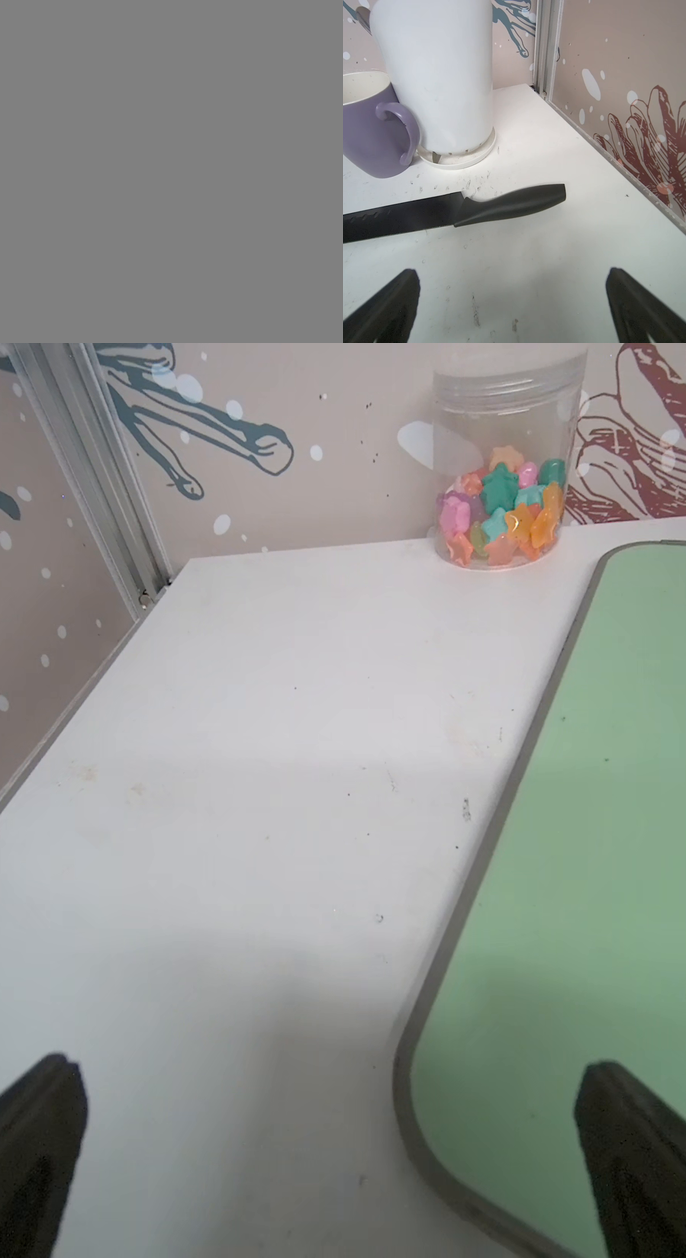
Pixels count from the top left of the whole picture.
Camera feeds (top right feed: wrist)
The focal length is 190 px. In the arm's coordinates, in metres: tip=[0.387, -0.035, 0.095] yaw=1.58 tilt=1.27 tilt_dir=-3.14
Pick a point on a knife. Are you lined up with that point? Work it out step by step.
Knife: pixel (415, 217)
Going straight down, the gripper lands at: (509, 322)
Gap right in the image: about -0.106 m
Gap up in the image: about 0.089 m
Image right, in the arm's axes = (cos(yaw), sin(yaw)) = (cos(1.58), sin(1.58)) = (-0.009, 1.000)
Image up, in the arm's axes = (-sin(yaw), cos(yaw)) = (-1.000, -0.009)
Move = gap right * image right + gap up * image up = -0.106 * (-0.009, 1.000) + 0.089 * (-1.000, -0.009) = (-0.088, -0.107) m
Goal = tip + move = (0.387, -0.035) + (-0.088, -0.107) = (0.299, -0.142) m
Length of the move = sqrt((-0.088)^2 + (-0.107)^2) = 0.139 m
Lined up (within 0.02 m)? 0.139 >= 0.02, so no
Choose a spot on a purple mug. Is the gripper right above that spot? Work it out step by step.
Purple mug: pixel (362, 127)
Going straight down, the gripper lands at: (509, 322)
Gap right in the image: about -0.155 m
Gap up in the image: about 0.139 m
Image right, in the arm's axes = (cos(yaw), sin(yaw)) = (cos(1.58), sin(1.58)) = (-0.009, 1.000)
Image up, in the arm's axes = (-sin(yaw), cos(yaw)) = (-1.000, -0.009)
Move = gap right * image right + gap up * image up = -0.155 * (-0.009, 1.000) + 0.139 * (-1.000, -0.009) = (-0.138, -0.156) m
Goal = tip + move = (0.387, -0.035) + (-0.138, -0.156) = (0.249, -0.191) m
Length of the move = sqrt((-0.138)^2 + (-0.156)^2) = 0.208 m
Lined up (within 0.02 m)? 0.208 >= 0.02, so no
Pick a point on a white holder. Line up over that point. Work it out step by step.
White holder: pixel (439, 74)
Going straight down, the gripper lands at: (509, 322)
Gap right in the image: about -0.071 m
Gap up in the image: about 0.162 m
Image right, in the arm's axes = (cos(yaw), sin(yaw)) = (cos(1.58), sin(1.58)) = (-0.009, 1.000)
Image up, in the arm's axes = (-sin(yaw), cos(yaw)) = (-1.000, -0.009)
Move = gap right * image right + gap up * image up = -0.071 * (-0.009, 1.000) + 0.162 * (-1.000, -0.009) = (-0.161, -0.072) m
Goal = tip + move = (0.387, -0.035) + (-0.161, -0.072) = (0.226, -0.107) m
Length of the move = sqrt((-0.161)^2 + (-0.072)^2) = 0.176 m
Already lined up (within 0.02 m)? 0.176 >= 0.02, so no
